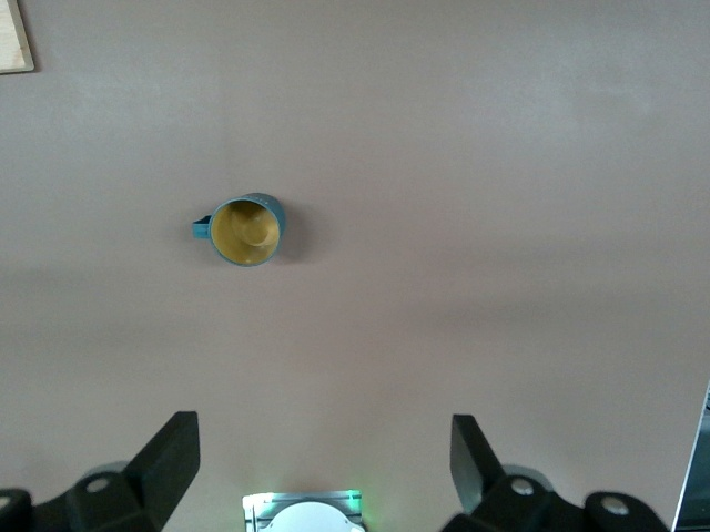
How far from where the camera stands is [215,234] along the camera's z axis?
513 millimetres

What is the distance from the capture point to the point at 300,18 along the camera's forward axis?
52.6 cm

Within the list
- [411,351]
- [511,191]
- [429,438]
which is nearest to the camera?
[511,191]

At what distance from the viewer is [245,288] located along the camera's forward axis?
61.5cm

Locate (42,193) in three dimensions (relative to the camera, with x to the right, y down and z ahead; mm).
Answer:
(-419, -99, 565)

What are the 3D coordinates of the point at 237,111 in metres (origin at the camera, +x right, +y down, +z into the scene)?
(-0.154, -0.202, 0.551)

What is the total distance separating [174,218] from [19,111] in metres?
0.225

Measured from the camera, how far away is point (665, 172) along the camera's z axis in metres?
0.601

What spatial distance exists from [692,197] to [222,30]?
2.244ft

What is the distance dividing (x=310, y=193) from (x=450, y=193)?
0.636 ft

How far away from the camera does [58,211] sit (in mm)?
572

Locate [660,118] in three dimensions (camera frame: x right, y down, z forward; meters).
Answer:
(0.414, -0.205, 0.581)

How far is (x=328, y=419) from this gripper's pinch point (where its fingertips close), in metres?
0.547

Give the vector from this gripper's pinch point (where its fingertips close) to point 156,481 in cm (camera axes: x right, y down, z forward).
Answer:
(-4.5, 0.0, -4.5)

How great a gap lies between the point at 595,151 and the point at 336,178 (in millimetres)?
359

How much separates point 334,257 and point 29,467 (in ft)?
1.936

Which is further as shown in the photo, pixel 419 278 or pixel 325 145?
pixel 419 278

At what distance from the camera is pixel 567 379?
682mm

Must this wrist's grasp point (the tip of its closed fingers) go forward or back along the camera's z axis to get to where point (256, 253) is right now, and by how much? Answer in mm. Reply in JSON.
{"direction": "forward", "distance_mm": 404}

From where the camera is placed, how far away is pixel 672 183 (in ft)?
1.987

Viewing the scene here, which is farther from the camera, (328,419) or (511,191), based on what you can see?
(328,419)

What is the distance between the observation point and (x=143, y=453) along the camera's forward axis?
12.0cm

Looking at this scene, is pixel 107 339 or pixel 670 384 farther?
pixel 670 384

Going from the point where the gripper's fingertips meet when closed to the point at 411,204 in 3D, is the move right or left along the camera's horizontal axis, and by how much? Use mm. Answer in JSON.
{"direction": "right", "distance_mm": 84}

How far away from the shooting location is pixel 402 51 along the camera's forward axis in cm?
54.2

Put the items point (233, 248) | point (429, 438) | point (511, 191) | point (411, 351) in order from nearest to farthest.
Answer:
point (233, 248) < point (511, 191) < point (411, 351) < point (429, 438)

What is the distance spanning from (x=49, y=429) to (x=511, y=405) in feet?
2.383
